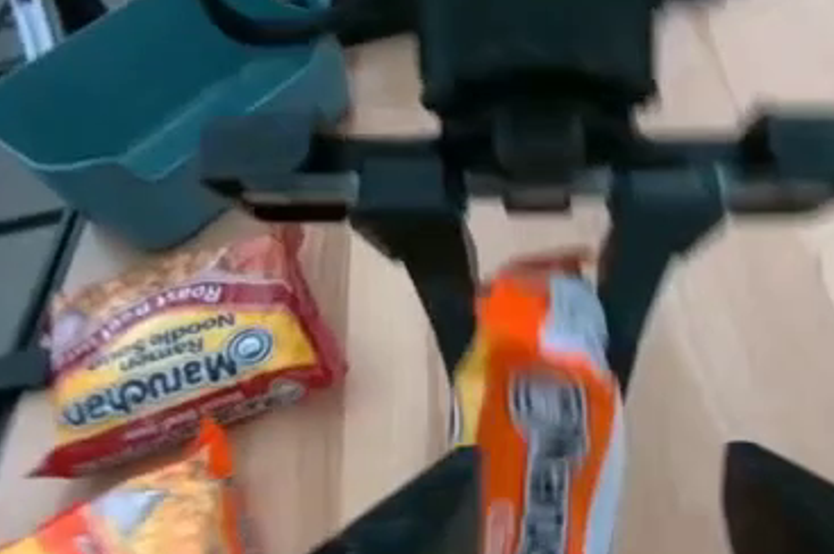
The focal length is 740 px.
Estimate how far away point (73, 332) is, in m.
0.36
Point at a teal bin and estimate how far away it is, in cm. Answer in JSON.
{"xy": [101, 112], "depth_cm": 48.1}
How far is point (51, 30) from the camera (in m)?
0.48
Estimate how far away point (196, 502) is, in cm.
29.5
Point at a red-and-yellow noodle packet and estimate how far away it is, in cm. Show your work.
Location: (192, 341)
Endpoints: (50, 390), (313, 302)
Size in pixels = sqrt((313 - 50)^2 + (390 - 302)^2) = 277 px
Real size: about 12.5 cm
Distance = focal length * real size / size in pixels = 740 * 12.5 / 277 = 33.4 cm
